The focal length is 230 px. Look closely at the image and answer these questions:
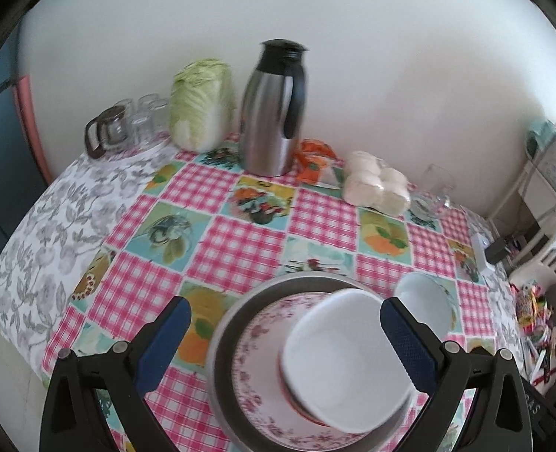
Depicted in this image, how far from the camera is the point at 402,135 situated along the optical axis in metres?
0.51

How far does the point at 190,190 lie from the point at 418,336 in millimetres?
418

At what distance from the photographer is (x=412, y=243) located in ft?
1.31

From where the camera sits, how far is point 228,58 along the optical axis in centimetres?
44.8

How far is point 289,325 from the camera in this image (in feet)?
0.80

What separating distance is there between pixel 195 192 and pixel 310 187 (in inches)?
9.11

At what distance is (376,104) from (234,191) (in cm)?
40.9

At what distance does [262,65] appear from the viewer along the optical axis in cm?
32.4

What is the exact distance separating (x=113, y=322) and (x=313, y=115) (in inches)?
23.72

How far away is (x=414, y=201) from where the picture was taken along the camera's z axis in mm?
467

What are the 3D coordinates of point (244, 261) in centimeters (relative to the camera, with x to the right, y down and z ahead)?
(-5.0, 5.2, 33.1)

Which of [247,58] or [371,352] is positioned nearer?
[371,352]

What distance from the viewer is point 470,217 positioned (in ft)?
1.70

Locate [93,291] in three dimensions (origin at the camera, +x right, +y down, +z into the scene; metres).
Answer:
(-0.281, 0.095, 0.249)

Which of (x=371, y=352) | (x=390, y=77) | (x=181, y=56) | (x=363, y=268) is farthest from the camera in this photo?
(x=181, y=56)

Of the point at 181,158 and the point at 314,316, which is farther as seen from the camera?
the point at 181,158

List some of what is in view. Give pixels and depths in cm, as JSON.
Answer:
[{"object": "white bowl", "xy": [344, 353], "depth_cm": 20.3}]

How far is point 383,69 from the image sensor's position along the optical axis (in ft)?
1.32
